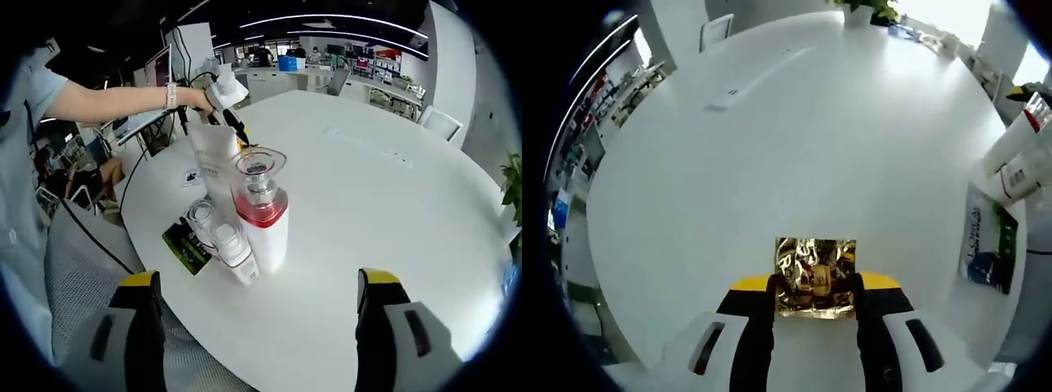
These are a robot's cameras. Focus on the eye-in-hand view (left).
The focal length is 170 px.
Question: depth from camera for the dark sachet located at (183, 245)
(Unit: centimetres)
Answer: Maybe 25.9 centimetres.

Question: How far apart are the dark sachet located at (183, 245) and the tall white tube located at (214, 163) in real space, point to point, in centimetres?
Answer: Approximately 18.3 centimetres.

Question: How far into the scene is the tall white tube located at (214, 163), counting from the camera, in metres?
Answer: 0.142 metres or so.

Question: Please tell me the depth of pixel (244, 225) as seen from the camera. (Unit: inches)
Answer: It's about 5.5 inches away.

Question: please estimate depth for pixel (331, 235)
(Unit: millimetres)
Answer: That's 244 millimetres.

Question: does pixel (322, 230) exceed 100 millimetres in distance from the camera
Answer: Yes

